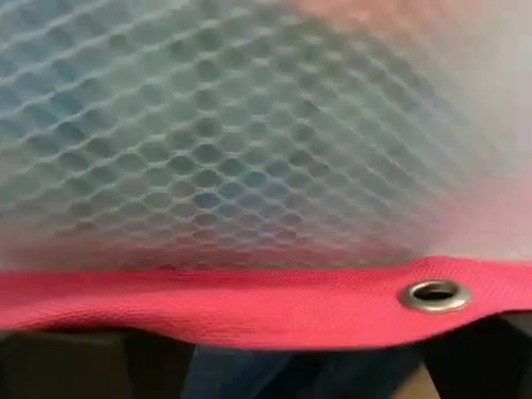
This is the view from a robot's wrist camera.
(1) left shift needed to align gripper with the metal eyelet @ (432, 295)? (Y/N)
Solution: N
